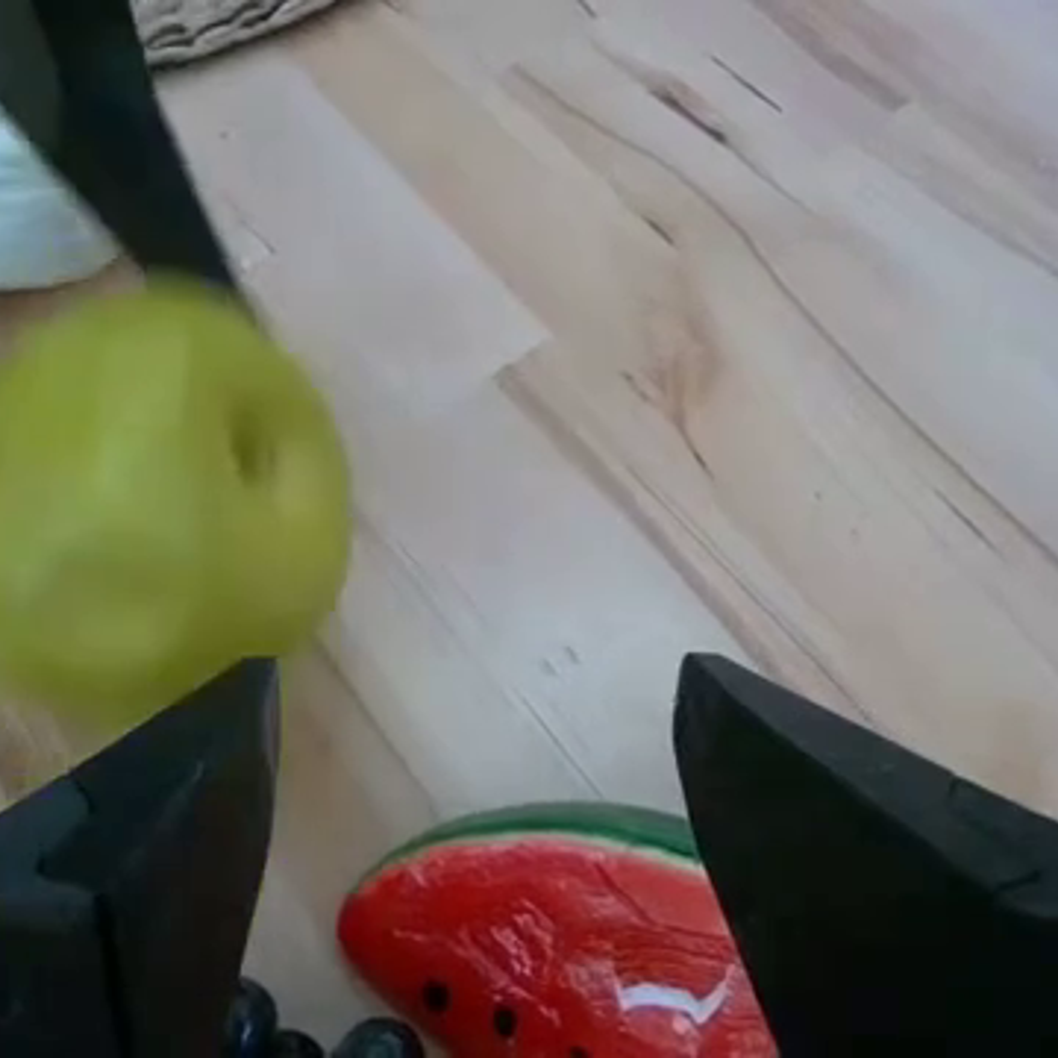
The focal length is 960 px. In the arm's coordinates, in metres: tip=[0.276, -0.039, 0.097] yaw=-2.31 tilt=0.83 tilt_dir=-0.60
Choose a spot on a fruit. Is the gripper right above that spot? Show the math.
Fruit: at (133, 504)
Spot straight below the gripper: (513, 813)
Gap right in the picture ≈ -0.052 m
Gap up in the picture ≈ 0.034 m
Picture right, in the arm's axes = (cos(yaw), sin(yaw)) = (cos(-2.31), sin(-2.31)) = (-0.674, -0.739)
Picture up, in the arm's axes = (-sin(yaw), cos(yaw)) = (0.739, -0.674)
Move = gap right × picture right + gap up × picture up = -0.052 × (-0.674, -0.739) + 0.034 × (0.739, -0.674) = (0.060, 0.016) m
Goal = tip + move = (0.276, -0.039) + (0.060, 0.016) = (0.336, -0.023) m
Distance to move = √(0.060² + 0.016²) = 0.062 m
Lined up (within 0.02 m)? 0.062 ≥ 0.02, so no
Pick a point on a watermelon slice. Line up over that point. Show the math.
Watermelon slice: at (545, 927)
Spot straight below the gripper: (513, 813)
Gap right in the picture ≈ 0.005 m
Gap up in the picture ≈ -0.019 m
Picture right, in the arm's axes = (cos(yaw), sin(yaw)) = (cos(-2.31), sin(-2.31)) = (-0.674, -0.739)
Picture up, in the arm's axes = (-sin(yaw), cos(yaw)) = (0.739, -0.674)
Move = gap right × picture right + gap up × picture up = 0.005 × (-0.674, -0.739) + (-0.019) × (0.739, -0.674) = (-0.017, 0.009) m
Goal = tip + move = (0.276, -0.039) + (-0.017, 0.009) = (0.259, -0.030) m
Distance to move = √((-0.017)² + 0.009²) = 0.019 m
Already lined up (within 0.02 m)? 0.019 < 0.02, so yes
